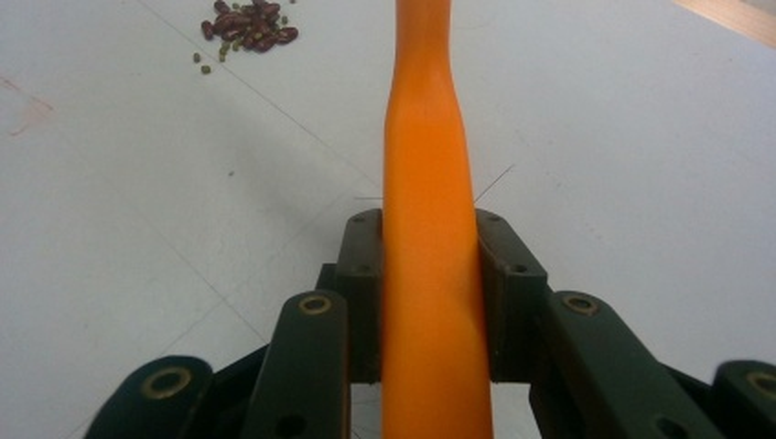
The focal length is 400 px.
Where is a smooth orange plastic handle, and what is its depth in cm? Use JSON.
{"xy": [434, 352], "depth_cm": 7.9}
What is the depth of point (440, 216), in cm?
9.4
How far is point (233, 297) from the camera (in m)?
0.18
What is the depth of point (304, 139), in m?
0.22
